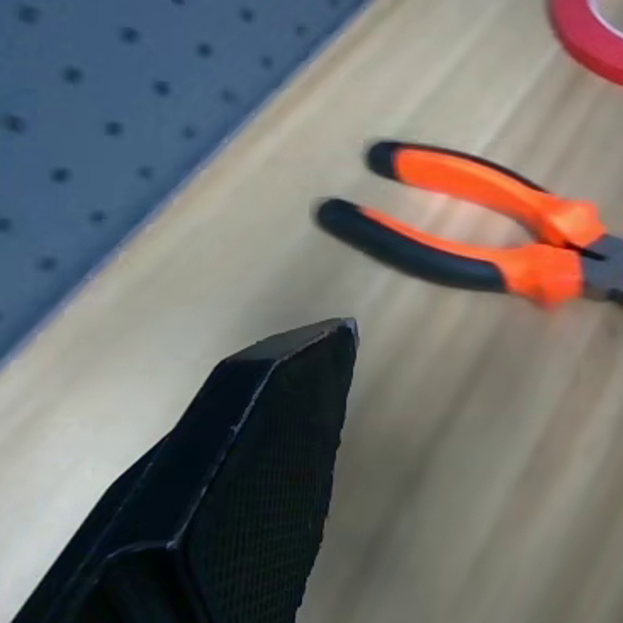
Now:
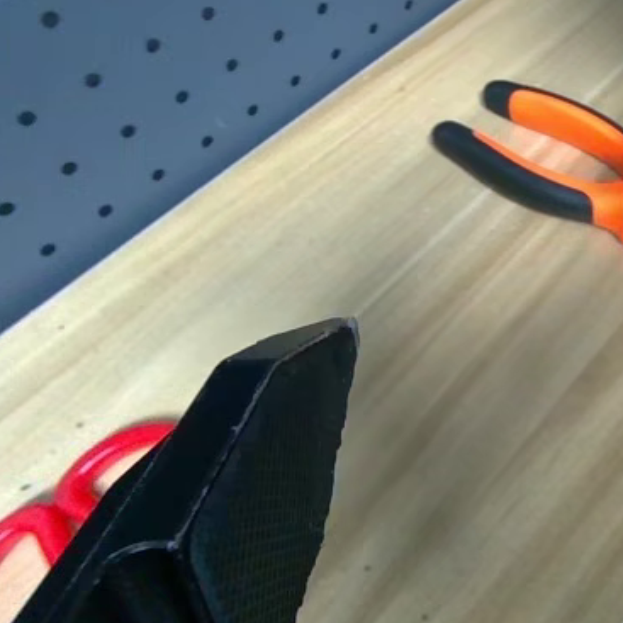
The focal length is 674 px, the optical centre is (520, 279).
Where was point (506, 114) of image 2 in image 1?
[395, 176]
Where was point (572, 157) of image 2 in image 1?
[475, 218]
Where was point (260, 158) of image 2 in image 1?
[121, 270]
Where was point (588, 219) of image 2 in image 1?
[502, 290]
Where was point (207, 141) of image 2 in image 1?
[52, 263]
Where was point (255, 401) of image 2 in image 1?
on the gripper
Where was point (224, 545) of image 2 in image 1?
on the gripper
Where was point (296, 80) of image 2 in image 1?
[149, 172]
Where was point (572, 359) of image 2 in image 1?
[511, 456]
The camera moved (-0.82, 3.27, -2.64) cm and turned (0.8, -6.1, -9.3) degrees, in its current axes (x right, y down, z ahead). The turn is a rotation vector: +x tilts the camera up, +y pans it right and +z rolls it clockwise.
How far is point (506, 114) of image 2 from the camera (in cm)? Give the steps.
Match in image 1: (395, 176)
Lens distortion: small
With the camera's turn undone = (395, 176) rotated by (-0.8, 6.1, 9.3) degrees = (485, 174)
Shift in y = 174 - 114 = 60 px
Pixels from centre = 174 - 279 = -105 px
Depth = (focal length * move down - pixels from centre * move ahead) / shift = (674 * 3.27 - (-105) * (-2.64)) / 60 = (2203.98 - 277.2) / 60 = 1926.78 / 60 = 32.1 cm
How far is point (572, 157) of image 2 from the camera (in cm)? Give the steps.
Match in image 1: (475, 218)
Lens distortion: small
With the camera's turn undone = (475, 218) rotated by (-0.8, 6.1, 9.3) degrees = (556, 227)
Shift in y = 227 - 157 = 70 px
Pixels from centre = 227 - 279 = -52 px
Depth = (focal length * move down - pixels from centre * move ahead) / shift = (674 * 3.27 - (-52) * (-2.64)) / 70 = (2203.98 - 137.28) / 70 = 2066.7 / 70 = 29.5 cm
